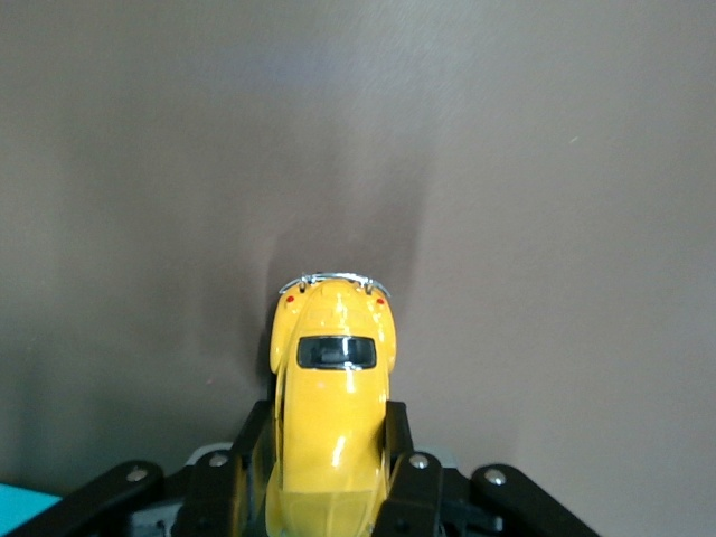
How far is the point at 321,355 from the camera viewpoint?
5.68 inches

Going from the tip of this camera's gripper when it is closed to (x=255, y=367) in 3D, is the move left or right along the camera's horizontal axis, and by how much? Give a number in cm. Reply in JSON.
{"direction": "left", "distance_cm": 3.3}

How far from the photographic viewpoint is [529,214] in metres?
0.19

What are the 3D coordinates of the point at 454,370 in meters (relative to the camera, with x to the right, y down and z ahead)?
(0.042, 0.045, 0.192)

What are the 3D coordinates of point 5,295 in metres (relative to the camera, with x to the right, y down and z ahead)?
(-0.134, 0.010, 0.161)

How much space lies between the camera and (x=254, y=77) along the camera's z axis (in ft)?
0.54

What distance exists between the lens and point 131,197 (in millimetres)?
163

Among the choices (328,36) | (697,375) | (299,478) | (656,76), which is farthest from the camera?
(697,375)

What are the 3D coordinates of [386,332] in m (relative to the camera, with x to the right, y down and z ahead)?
(0.009, 0.022, 0.156)

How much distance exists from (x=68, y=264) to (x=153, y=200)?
40 millimetres

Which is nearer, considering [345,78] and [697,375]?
[345,78]

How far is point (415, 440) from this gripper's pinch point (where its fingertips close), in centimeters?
4.9

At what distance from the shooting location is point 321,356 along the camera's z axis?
0.473 ft

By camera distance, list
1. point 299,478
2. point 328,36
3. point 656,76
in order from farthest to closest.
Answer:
point 656,76
point 328,36
point 299,478

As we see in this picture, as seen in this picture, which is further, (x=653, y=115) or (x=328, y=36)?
(x=653, y=115)

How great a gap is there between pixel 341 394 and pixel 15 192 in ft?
0.46

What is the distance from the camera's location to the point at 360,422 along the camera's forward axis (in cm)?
14.3

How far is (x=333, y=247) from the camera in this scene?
0.579ft

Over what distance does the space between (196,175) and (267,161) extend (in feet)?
0.09

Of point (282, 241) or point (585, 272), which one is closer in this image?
point (282, 241)

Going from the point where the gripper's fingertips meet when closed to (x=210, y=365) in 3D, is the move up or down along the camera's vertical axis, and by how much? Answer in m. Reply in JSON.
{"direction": "up", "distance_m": 0.021}

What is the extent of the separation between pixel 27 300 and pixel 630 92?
0.852 feet

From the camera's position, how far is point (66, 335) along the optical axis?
16.6 centimetres

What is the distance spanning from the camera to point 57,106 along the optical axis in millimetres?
155

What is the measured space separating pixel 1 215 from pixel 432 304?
168 millimetres

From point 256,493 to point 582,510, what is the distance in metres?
0.17

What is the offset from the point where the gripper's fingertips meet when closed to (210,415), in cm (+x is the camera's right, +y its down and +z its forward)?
(-5.1, 0.1, 1.5)
